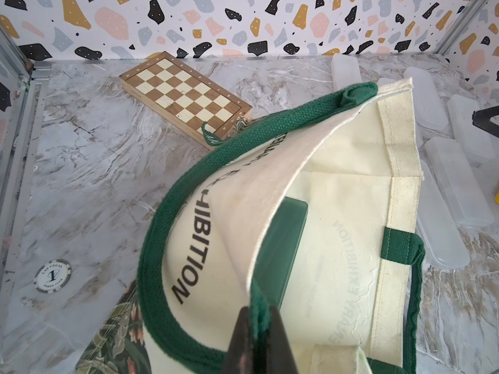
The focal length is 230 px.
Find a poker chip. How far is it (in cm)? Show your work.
Location: (53, 275)
Edge pixels: (45, 263), (60, 288)
Span in the image = √((60 - 45)² + (288 - 263)²) = 29 px
True span ≈ 3.9 cm
Depth = focal length × true span / span in the image = 230 × 3.9 / 29 = 30.9 cm
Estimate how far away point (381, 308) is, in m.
0.282
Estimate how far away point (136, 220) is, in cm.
35.1
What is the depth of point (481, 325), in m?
0.369
